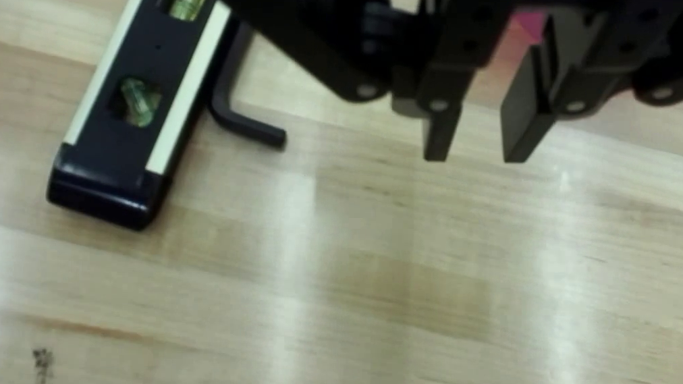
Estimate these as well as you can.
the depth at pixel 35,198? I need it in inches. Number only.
9.1
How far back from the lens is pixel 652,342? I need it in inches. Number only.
8.8
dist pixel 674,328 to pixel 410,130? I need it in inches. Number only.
6.1
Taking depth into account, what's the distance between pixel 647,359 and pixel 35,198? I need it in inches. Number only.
11.3
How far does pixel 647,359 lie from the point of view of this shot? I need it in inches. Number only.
8.7
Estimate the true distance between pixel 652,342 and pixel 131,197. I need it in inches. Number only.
9.7
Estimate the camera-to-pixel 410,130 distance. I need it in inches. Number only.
9.5
